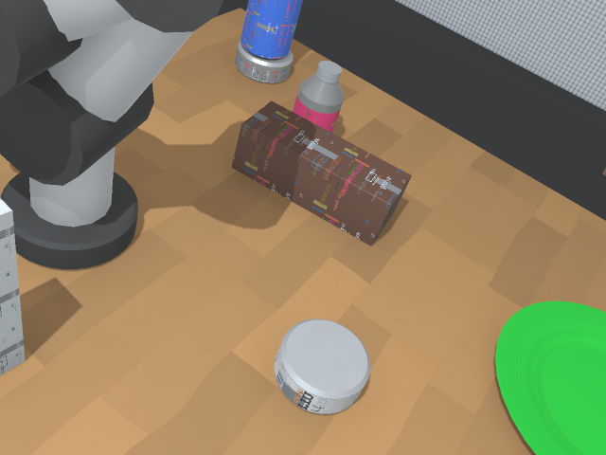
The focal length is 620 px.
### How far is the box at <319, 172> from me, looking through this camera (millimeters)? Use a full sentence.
The picture puts the box at <319, 172> at a depth of 707 millimeters.

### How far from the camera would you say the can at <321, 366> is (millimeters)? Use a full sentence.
From where the picture was taken, the can at <321, 366> is about 551 millimeters away.

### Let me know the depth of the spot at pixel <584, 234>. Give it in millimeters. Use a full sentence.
Relative to the camera, the spot at pixel <584, 234> sits at a depth of 863 millimeters.

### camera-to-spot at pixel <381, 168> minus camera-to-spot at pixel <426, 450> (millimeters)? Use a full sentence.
From the camera, the spot at pixel <381, 168> is more distant than the spot at pixel <426, 450> by 172 millimeters.

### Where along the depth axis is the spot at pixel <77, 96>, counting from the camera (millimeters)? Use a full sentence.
The range from the camera to the spot at pixel <77, 96> is 480 millimeters.

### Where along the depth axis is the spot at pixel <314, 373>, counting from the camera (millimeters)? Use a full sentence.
The camera sees the spot at pixel <314, 373> at a depth of 544 millimeters.

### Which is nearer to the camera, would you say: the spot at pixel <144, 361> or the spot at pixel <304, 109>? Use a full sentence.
Checking the spot at pixel <144, 361> against the spot at pixel <304, 109>, the one with less depth is the spot at pixel <144, 361>.

